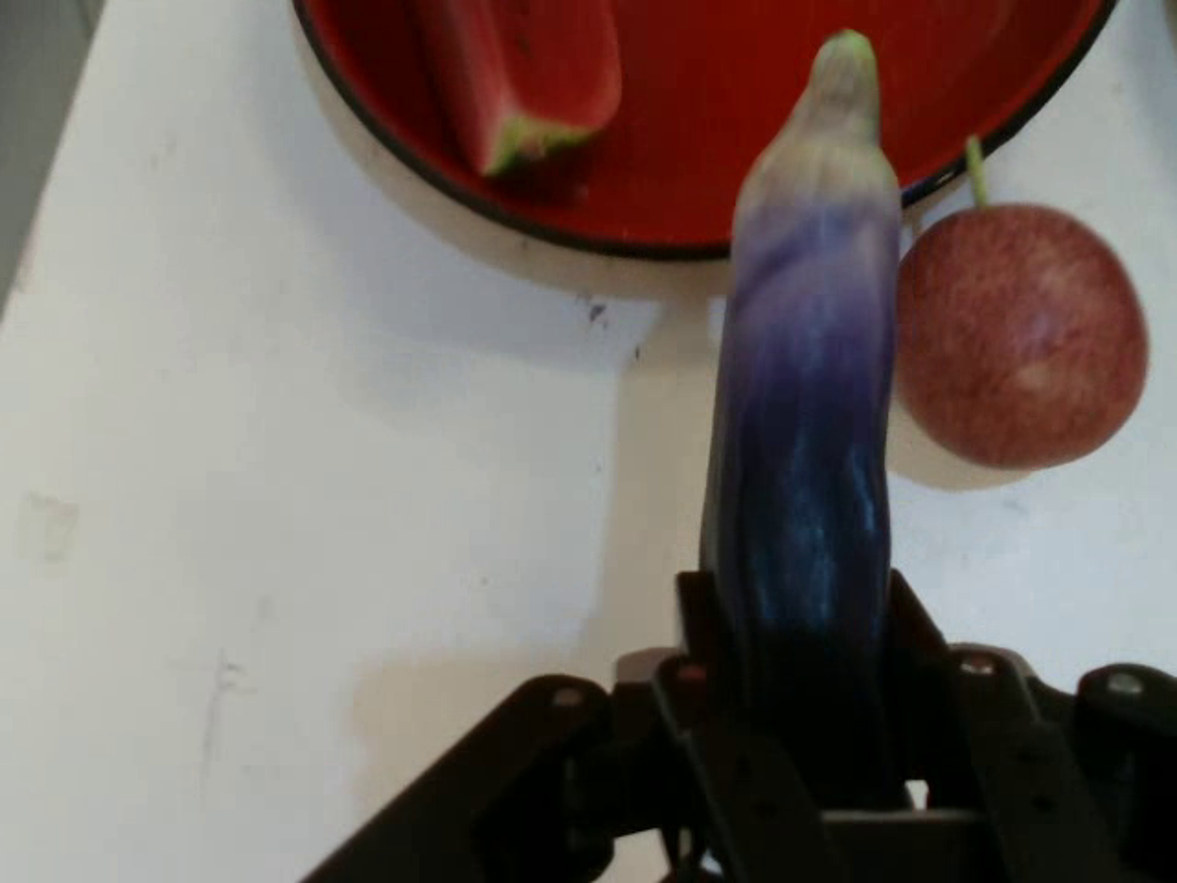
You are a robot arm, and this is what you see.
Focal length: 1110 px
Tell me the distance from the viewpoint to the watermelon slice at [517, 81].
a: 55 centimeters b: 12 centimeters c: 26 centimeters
c
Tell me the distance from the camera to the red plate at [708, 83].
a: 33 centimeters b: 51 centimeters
a
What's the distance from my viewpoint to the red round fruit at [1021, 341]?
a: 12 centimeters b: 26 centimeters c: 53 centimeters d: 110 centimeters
b
